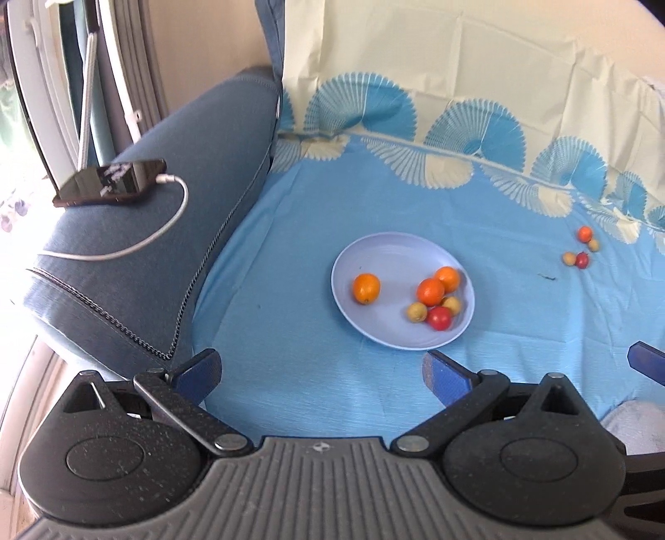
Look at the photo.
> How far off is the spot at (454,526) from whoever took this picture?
0.036 m or so.
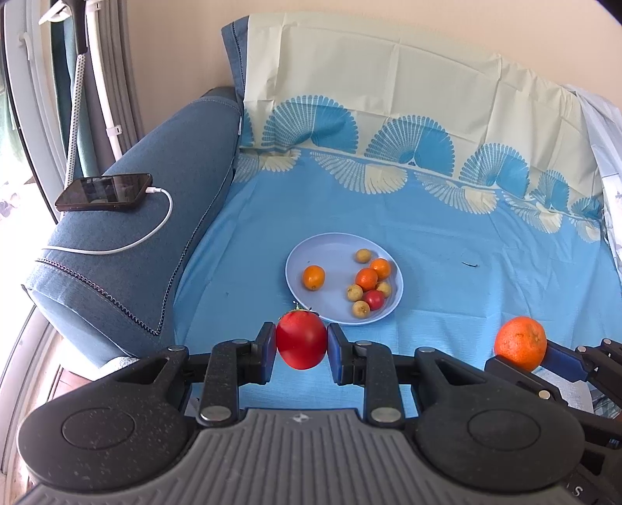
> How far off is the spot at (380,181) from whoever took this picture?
0.701 m or so.
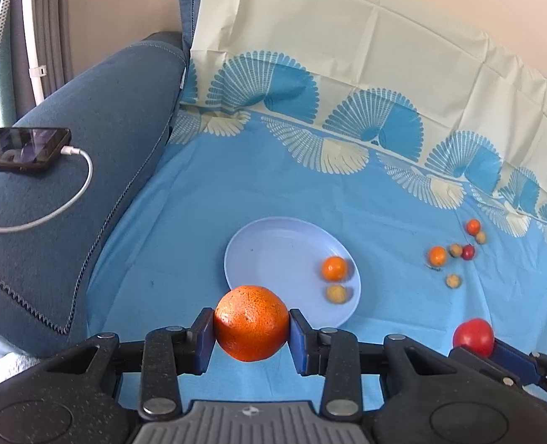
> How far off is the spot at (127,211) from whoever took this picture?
0.430 m or so.
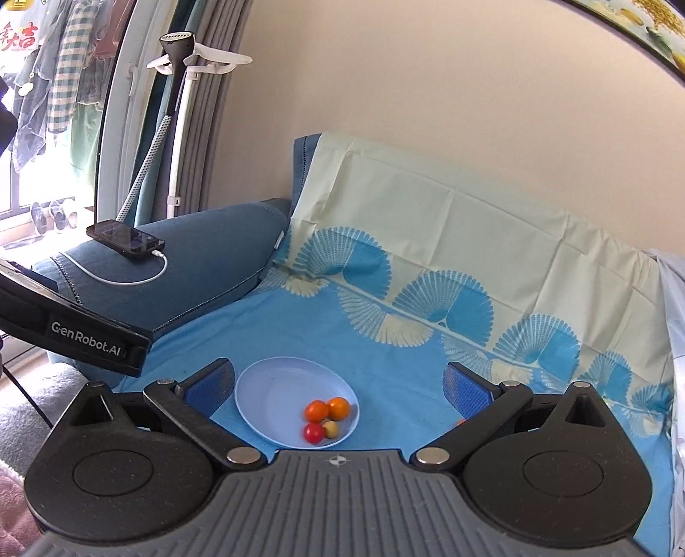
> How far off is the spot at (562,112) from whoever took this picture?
0.660 m or so.
